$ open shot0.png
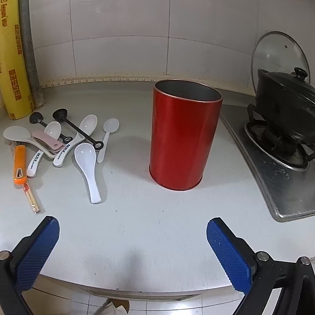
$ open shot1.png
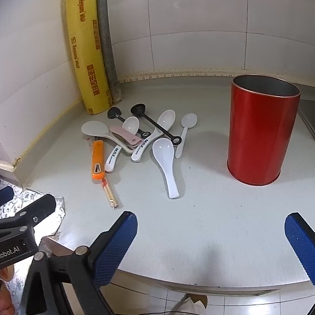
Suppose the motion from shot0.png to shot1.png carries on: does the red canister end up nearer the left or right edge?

right

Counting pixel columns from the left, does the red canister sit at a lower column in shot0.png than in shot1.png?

yes

